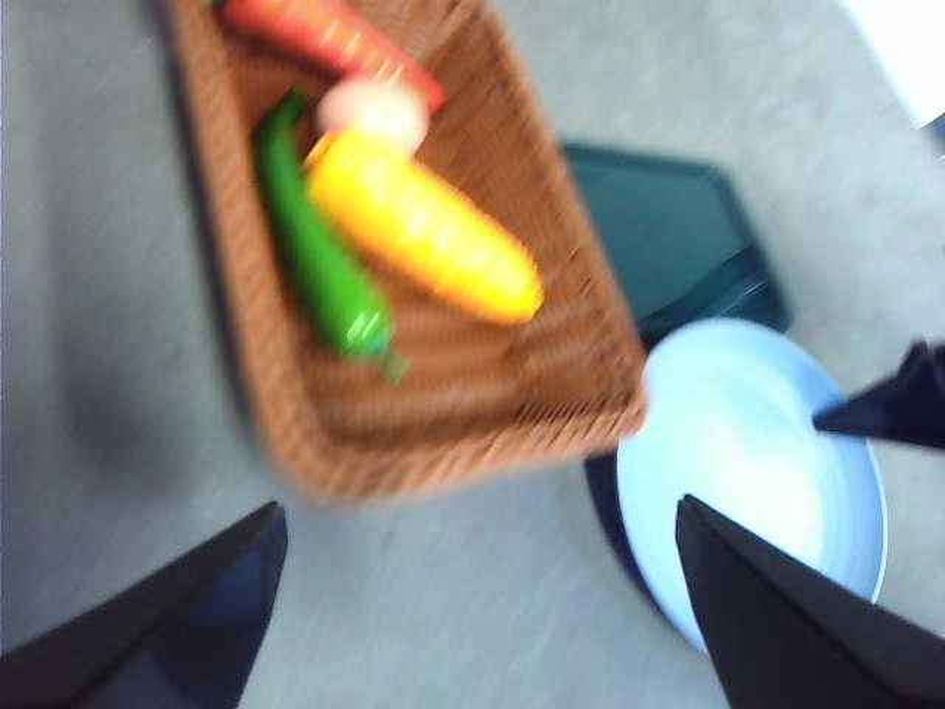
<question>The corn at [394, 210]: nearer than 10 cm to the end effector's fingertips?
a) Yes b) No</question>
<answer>b)</answer>
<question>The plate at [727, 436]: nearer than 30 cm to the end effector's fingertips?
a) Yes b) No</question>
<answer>b)</answer>
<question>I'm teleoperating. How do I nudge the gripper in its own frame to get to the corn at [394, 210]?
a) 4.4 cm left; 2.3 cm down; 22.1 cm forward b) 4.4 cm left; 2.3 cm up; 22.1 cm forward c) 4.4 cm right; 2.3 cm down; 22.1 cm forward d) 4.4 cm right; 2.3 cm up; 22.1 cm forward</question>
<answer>b)</answer>
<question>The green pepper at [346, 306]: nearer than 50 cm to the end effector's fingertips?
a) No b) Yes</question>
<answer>b)</answer>
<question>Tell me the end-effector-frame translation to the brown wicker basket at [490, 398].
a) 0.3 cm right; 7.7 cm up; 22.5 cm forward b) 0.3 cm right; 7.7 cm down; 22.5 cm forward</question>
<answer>b)</answer>
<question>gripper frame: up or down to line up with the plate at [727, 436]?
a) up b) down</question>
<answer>b)</answer>
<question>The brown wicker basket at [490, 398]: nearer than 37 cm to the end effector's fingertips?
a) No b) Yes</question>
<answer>b)</answer>
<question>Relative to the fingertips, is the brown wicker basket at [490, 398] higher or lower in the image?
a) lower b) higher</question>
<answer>b)</answer>
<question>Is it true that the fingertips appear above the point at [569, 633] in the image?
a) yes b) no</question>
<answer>a)</answer>
